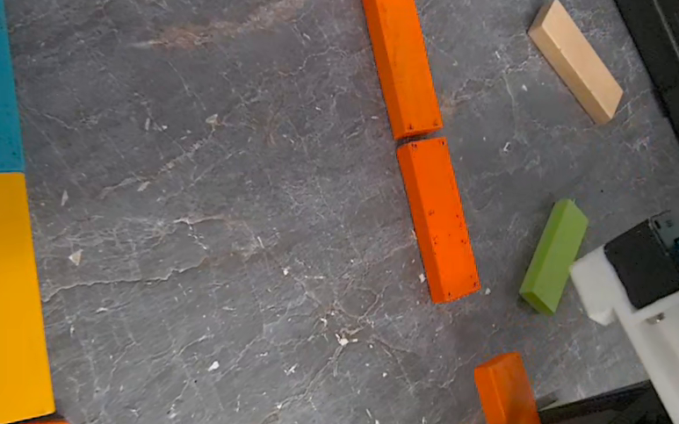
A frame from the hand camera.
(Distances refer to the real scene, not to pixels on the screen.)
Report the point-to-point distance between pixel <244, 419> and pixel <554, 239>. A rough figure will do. ~23 centimetres
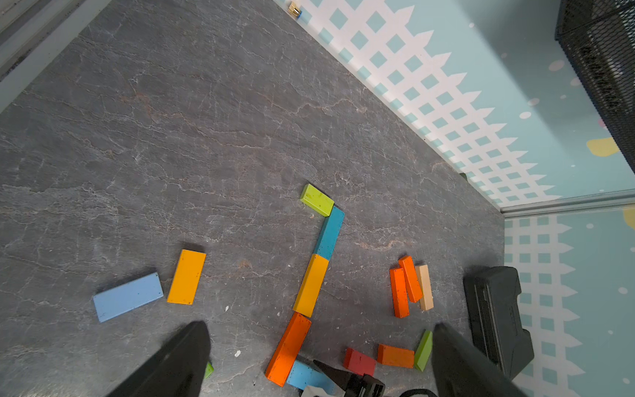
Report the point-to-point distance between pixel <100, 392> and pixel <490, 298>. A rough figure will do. ~75 centimetres
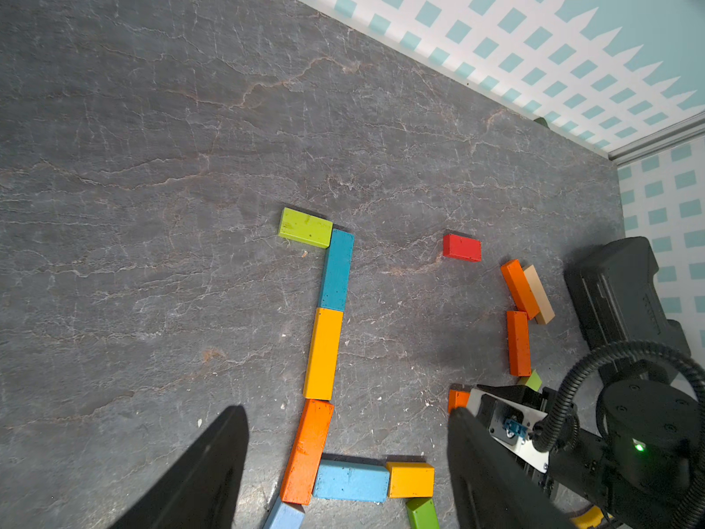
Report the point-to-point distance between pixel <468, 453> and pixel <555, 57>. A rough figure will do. ~65 centimetres
